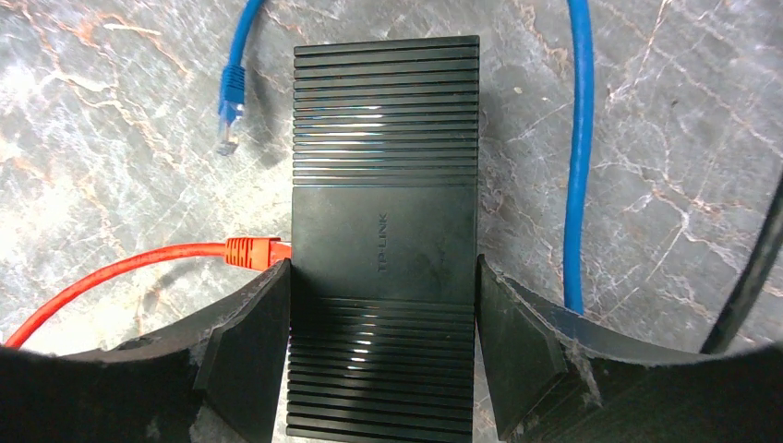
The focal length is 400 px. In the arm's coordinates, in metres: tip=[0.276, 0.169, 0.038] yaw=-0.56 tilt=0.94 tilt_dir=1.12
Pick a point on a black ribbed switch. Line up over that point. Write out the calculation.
Black ribbed switch: at (384, 231)
Spot straight below the gripper: (385, 267)
Gap right in the image ≈ 0.002 m
Gap up in the image ≈ 0.013 m
Image right, in the arm's axes = (cos(yaw), sin(yaw)) = (cos(-0.56), sin(-0.56)) = (0.847, -0.531)
Image up, in the arm's axes = (-sin(yaw), cos(yaw)) = (0.531, 0.847)
Move = gap right × image right + gap up × image up = 0.002 × (0.847, -0.531) + 0.013 × (0.531, 0.847) = (0.009, 0.010) m
New position = tip + move = (0.276, 0.169) + (0.009, 0.010) = (0.285, 0.179) m
Distance to move = √(0.009² + 0.010²) = 0.013 m
Lined up already (within 0.02 m)? 0.013 < 0.02, so yes
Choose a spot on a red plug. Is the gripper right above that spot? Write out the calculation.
Red plug: at (252, 251)
Spot straight below the gripper: (385, 267)
Gap right in the image ≈ -0.052 m
Gap up in the image ≈ 0.006 m
Image right, in the arm's axes = (cos(yaw), sin(yaw)) = (cos(-0.56), sin(-0.56)) = (0.847, -0.531)
Image up, in the arm's axes = (-sin(yaw), cos(yaw)) = (0.531, 0.847)
Move = gap right × image right + gap up × image up = -0.052 × (0.847, -0.531) + 0.006 × (0.531, 0.847) = (-0.041, 0.033) m
New position = tip + move = (0.276, 0.169) + (-0.041, 0.033) = (0.235, 0.202) m
Distance to move = √((-0.041)² + 0.033²) = 0.053 m
Lined up (within 0.02 m)? 0.053 ≥ 0.02, so no
